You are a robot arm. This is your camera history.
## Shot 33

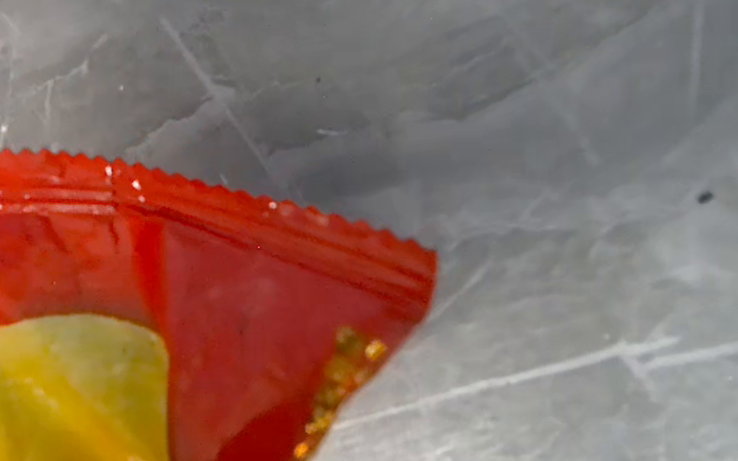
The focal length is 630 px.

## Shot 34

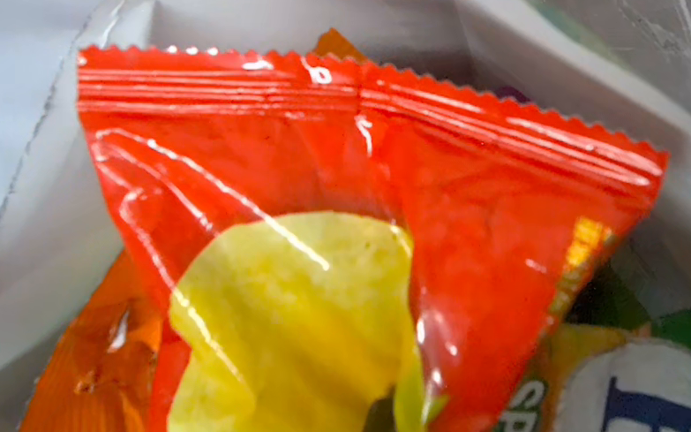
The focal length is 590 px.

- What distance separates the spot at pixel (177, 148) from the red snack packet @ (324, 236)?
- 2.5 centimeters
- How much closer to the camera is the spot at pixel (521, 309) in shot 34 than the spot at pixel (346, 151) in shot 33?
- 5.5 centimeters
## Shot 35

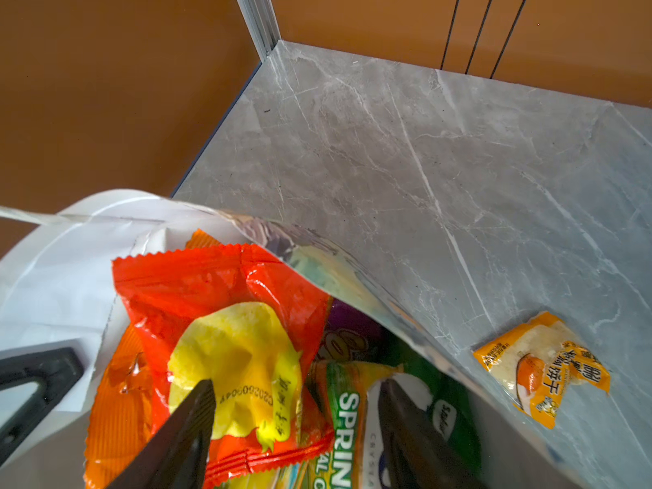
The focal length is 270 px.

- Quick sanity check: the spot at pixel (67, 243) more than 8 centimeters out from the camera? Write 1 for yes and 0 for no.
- 1
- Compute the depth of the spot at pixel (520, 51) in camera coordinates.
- 40.3 centimeters
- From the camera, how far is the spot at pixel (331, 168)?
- 42.0 centimeters
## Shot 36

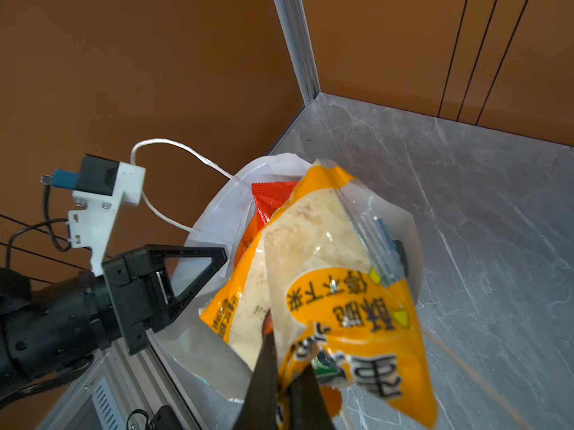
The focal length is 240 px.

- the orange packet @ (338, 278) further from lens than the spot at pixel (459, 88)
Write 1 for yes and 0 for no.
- 0
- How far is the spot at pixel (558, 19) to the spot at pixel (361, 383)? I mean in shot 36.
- 53.1 centimeters
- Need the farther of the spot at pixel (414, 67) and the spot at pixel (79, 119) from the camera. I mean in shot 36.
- The spot at pixel (414, 67)
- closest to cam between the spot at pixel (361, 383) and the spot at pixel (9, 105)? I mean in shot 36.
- The spot at pixel (361, 383)
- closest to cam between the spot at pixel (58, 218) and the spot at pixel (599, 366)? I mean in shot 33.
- The spot at pixel (58, 218)
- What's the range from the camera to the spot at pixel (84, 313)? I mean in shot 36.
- 17.6 centimeters
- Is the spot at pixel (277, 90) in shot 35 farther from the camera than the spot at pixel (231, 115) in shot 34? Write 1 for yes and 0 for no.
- 1
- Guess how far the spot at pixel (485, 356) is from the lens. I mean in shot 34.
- 8.4 centimeters
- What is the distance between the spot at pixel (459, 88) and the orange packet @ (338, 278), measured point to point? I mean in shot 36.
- 57.6 centimeters
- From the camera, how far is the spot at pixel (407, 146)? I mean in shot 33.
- 13.6 centimeters
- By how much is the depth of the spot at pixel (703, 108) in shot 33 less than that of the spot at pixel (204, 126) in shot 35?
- 37.5 centimeters
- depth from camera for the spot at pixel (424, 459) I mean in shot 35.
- 6.8 centimeters
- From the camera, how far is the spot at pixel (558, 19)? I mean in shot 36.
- 33.5 centimeters
